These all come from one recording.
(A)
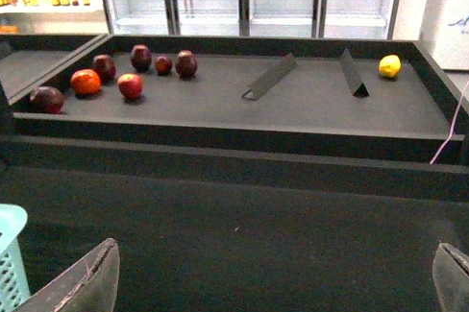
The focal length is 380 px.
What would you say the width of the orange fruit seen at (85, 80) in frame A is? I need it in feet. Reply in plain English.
Just about 0.3ft.
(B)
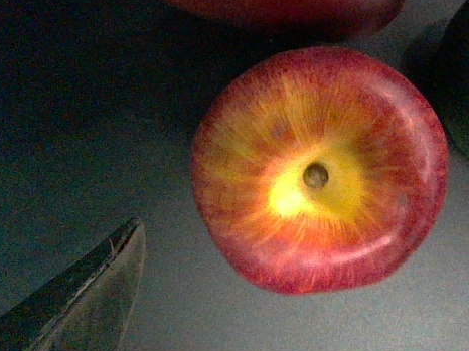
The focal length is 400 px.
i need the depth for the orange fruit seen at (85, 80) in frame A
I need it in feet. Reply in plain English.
About 3.9ft.
